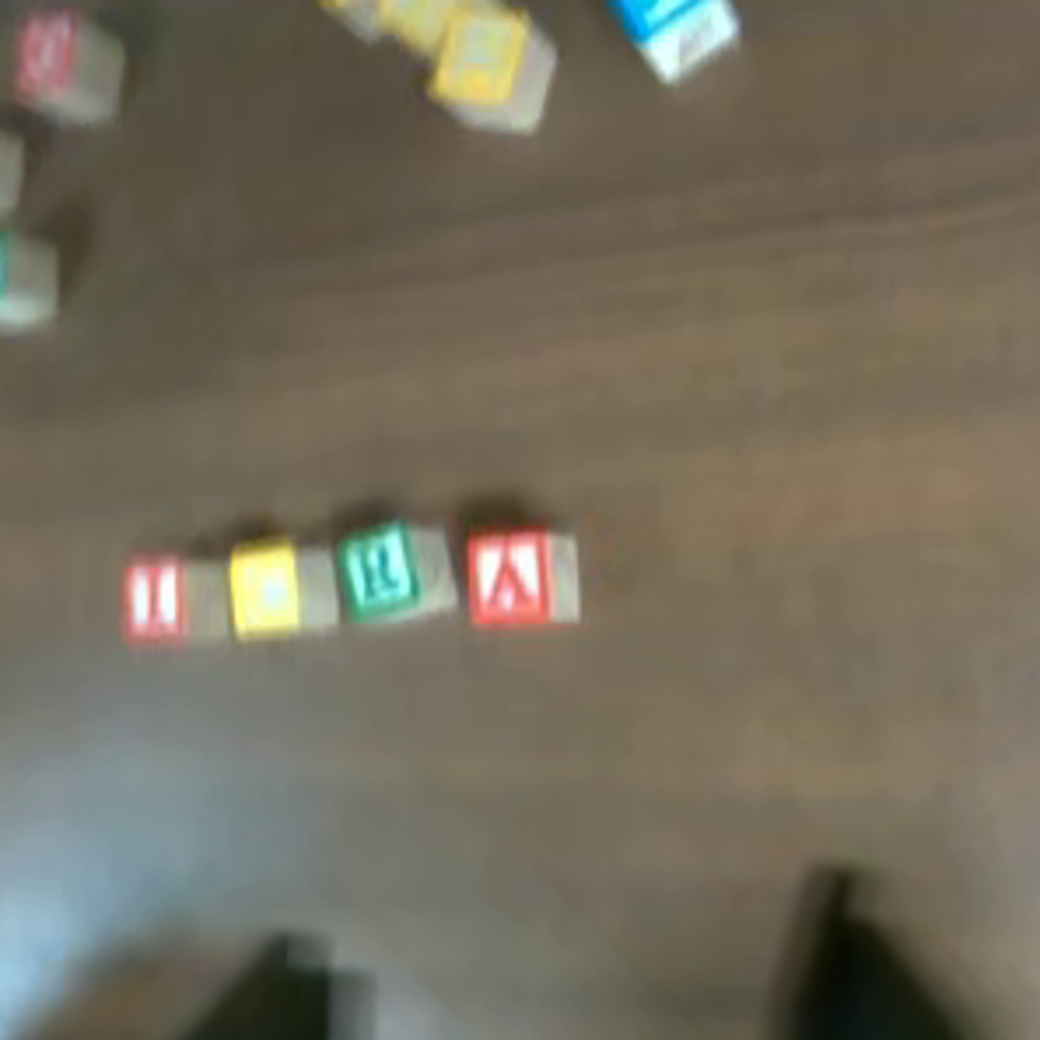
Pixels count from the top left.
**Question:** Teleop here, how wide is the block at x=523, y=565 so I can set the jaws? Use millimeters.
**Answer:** 37

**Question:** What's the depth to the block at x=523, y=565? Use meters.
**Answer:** 0.394

